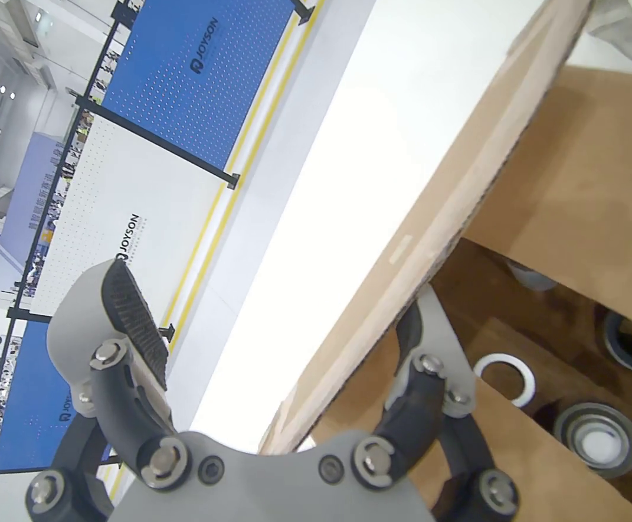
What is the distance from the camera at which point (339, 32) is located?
195.6cm

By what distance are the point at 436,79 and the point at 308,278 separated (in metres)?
0.347

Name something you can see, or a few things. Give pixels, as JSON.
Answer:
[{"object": "white ring", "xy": [507, 372]}, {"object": "box", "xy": [575, 132]}]

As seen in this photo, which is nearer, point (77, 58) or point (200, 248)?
point (200, 248)

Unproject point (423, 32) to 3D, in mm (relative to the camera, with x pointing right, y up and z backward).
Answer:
(170, 359, -456)

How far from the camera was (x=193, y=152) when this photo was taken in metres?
2.093

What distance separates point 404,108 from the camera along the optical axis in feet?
1.451

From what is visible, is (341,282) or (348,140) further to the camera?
(348,140)

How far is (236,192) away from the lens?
2.282m

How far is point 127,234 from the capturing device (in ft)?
6.441

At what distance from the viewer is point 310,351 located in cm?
43.2

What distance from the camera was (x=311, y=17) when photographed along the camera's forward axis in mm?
2240

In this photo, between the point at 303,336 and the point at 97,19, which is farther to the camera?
the point at 97,19

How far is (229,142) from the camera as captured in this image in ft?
7.437

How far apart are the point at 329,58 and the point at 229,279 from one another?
1691mm

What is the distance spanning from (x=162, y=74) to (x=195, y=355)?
2.015m

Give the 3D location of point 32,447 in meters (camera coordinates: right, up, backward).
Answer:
(-2.339, -1.549, -1.870)

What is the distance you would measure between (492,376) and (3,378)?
288.9cm
